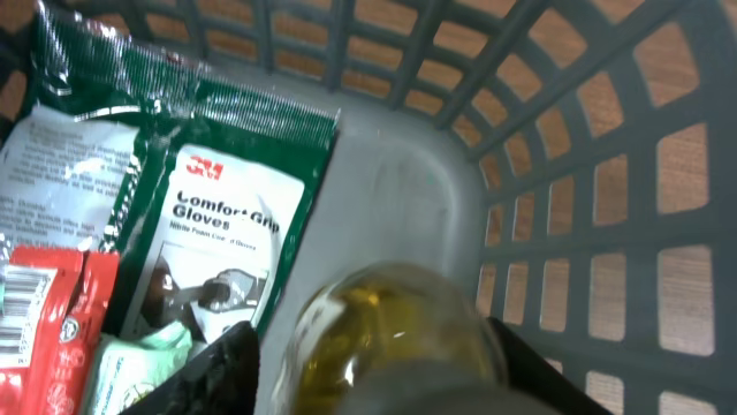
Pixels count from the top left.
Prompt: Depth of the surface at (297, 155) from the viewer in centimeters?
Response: It's roughly 19.5 cm from the lens.

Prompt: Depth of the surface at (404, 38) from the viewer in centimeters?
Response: It's roughly 15.6 cm from the lens.

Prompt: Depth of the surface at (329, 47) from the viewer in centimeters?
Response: It's roughly 17.2 cm from the lens.

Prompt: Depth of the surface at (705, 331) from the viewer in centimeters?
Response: It's roughly 25.8 cm from the lens.

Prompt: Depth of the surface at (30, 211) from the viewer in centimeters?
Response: It's roughly 16.0 cm from the lens.

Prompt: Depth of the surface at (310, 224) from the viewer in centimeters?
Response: It's roughly 19.6 cm from the lens.

